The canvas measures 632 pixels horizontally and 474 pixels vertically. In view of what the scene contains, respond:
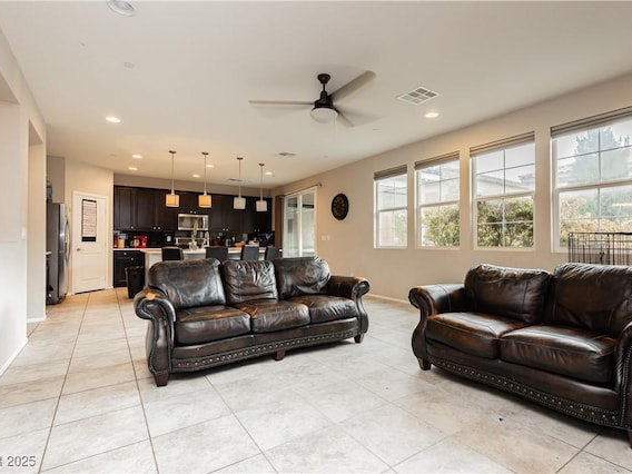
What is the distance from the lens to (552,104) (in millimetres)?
3803

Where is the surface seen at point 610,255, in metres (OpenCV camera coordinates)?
(3.01, 0.19, 3.35)

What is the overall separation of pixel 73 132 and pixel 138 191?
3310 mm

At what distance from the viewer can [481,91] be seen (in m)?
3.63

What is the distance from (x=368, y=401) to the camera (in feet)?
7.45

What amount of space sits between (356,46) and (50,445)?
3331mm

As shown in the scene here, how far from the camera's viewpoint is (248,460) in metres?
1.68

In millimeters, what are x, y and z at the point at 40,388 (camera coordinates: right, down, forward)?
(-1995, 1103, 2541)

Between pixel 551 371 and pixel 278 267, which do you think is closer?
pixel 551 371

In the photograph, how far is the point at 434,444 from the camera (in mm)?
1768

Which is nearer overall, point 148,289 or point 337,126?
point 148,289

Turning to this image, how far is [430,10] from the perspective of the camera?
236 centimetres

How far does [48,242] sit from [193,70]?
4.40 metres

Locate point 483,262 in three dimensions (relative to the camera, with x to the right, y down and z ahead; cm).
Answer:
(229, 34, 455)

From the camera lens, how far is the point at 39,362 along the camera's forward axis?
121 inches

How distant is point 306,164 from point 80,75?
4.26 metres

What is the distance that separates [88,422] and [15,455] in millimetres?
342

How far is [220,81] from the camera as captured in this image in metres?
3.49

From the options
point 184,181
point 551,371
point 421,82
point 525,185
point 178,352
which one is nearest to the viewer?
point 551,371

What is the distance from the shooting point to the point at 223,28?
8.59ft

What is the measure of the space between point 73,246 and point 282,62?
6.29 metres

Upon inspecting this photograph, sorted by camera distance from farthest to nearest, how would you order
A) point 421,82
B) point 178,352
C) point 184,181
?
point 184,181
point 421,82
point 178,352

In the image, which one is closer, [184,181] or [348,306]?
[348,306]
